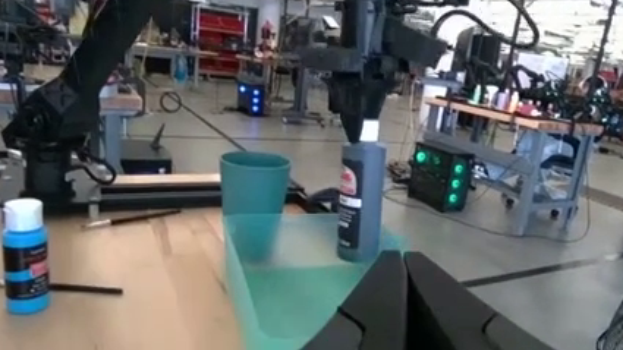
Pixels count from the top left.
Question: How much does the small blue bottle at x=22, y=233 measure along its longest side? Tell me briefly.
Answer: Somewhere around 10.3 cm.

